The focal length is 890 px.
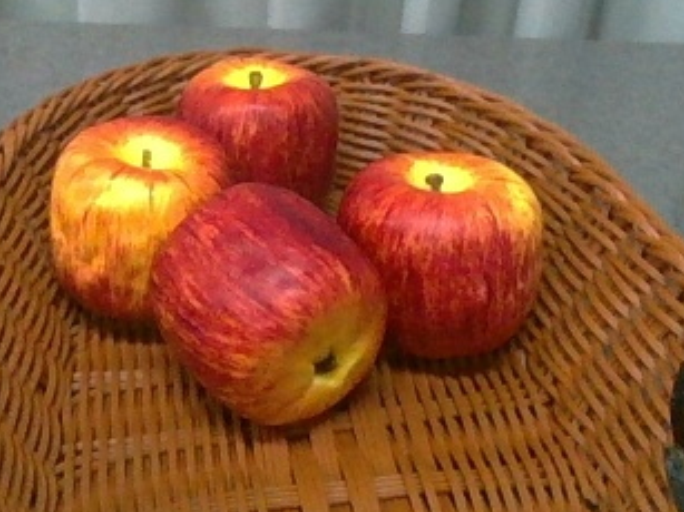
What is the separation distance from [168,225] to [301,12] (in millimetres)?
403

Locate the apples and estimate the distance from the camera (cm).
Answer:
(272, 230), 26.9 cm

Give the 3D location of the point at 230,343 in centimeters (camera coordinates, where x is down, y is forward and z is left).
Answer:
(2.5, 25.9, 3.3)

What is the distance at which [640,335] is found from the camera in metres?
0.299

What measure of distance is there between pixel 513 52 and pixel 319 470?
0.438m

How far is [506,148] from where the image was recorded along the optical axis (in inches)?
15.01

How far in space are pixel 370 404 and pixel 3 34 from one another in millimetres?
429

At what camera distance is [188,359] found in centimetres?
27.2

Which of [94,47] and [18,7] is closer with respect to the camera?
[94,47]

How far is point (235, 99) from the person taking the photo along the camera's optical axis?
346mm

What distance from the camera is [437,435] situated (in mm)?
301

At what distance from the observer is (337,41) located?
0.643 m

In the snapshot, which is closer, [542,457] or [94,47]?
[542,457]

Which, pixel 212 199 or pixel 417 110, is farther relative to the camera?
pixel 417 110

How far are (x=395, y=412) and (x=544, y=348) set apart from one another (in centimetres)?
6.2

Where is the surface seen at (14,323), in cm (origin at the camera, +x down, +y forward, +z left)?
(2.3, 28.5, 10.8)

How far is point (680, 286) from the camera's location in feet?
0.958

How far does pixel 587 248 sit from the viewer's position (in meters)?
0.333
